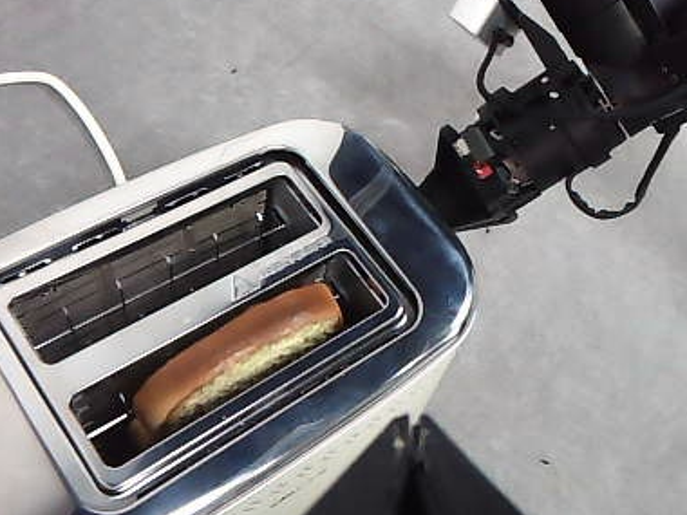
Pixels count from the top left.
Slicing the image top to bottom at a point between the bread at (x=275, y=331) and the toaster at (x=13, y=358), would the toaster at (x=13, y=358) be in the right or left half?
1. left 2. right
1
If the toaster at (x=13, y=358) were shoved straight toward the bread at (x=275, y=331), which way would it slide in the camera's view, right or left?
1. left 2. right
2
